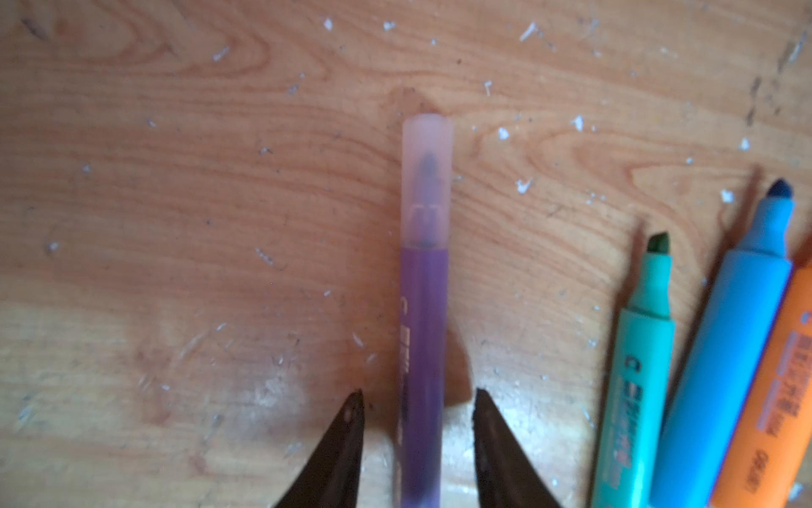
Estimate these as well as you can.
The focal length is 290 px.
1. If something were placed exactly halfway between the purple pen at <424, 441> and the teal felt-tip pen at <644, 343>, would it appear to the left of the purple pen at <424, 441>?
no
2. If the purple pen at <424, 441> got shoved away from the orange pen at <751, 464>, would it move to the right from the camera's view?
no
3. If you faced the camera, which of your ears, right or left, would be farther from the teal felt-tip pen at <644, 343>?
right
